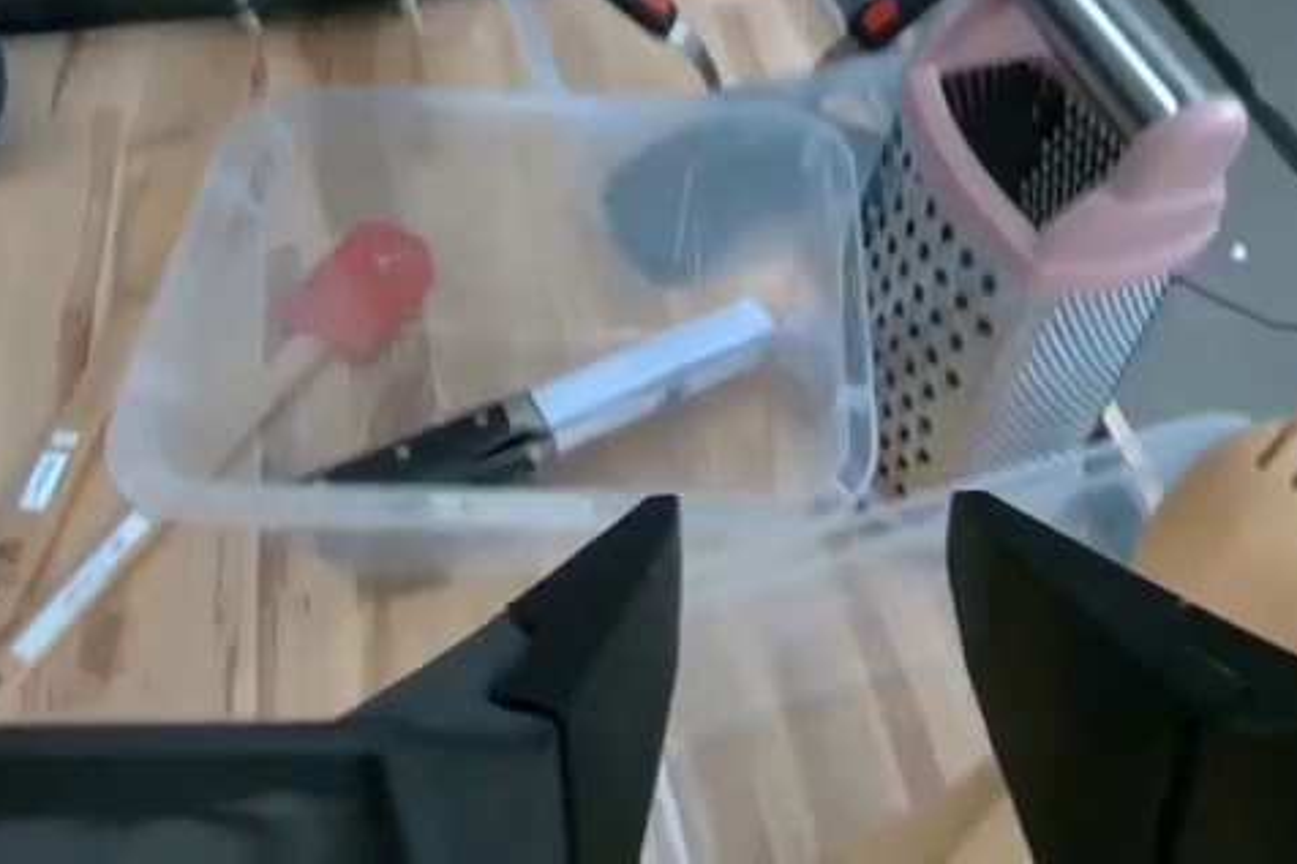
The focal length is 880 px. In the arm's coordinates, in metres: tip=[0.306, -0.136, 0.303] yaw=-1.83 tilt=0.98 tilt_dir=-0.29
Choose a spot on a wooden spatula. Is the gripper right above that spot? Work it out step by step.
Wooden spatula: pixel (1262, 535)
Where the gripper would land: (735, 855)
Gap right in the picture ≈ 0.166 m
Gap up in the picture ≈ 0.075 m
Picture right, in the arm's axes = (cos(yaw), sin(yaw)) = (cos(-1.83), sin(-1.83)) = (-0.256, -0.967)
Picture up, in the arm's axes = (-sin(yaw), cos(yaw)) = (0.967, -0.256)
Move = gap right · picture right + gap up · picture up = 0.166 · (-0.256, -0.967) + 0.075 · (0.967, -0.256) = (0.030, -0.180) m
Target = tip + move = (0.306, -0.136) + (0.030, -0.180) = (0.336, -0.316) m
Distance to move = √(0.030² + (-0.180)²) = 0.182 m
Lined up (within 0.02 m)? 0.182 ≥ 0.02, so no
